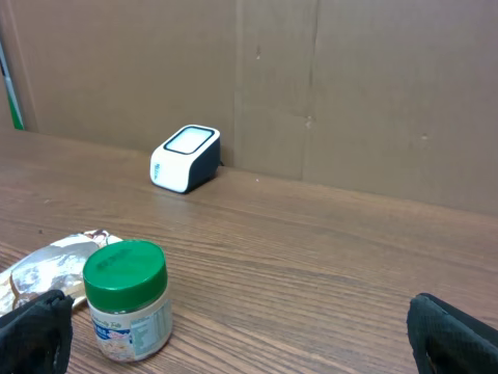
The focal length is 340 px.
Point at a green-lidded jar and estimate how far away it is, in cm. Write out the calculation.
Pixel: (125, 273)
Endpoints: (90, 307), (167, 294)
Apparent size = √((167 - 90)² + (307 - 294)²) = 78 px
True size ≈ 5.9 cm
Distance = focal length × true size / apparent size = 340 × 5.9 / 78 = 25.7 cm
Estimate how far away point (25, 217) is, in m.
0.502
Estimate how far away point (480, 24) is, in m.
0.458
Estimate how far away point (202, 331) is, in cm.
31.9
